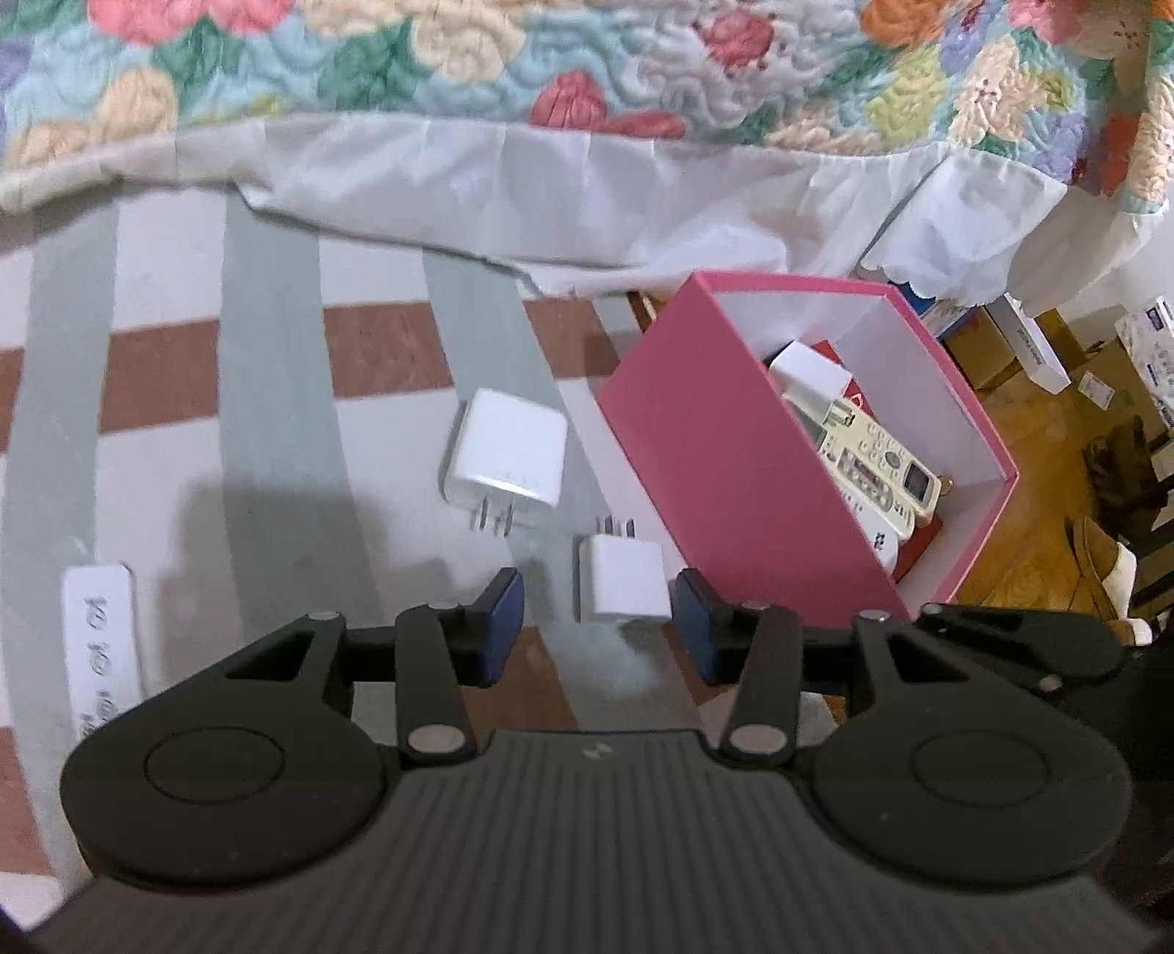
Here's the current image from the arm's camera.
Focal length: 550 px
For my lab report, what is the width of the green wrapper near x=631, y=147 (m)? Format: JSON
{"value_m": null}
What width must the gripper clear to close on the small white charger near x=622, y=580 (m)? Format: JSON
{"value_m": 0.043}
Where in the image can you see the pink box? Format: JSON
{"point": [742, 470]}
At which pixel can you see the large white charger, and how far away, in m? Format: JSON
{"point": [507, 452], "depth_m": 0.257}
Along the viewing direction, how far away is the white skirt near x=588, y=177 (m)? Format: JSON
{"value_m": 0.321}
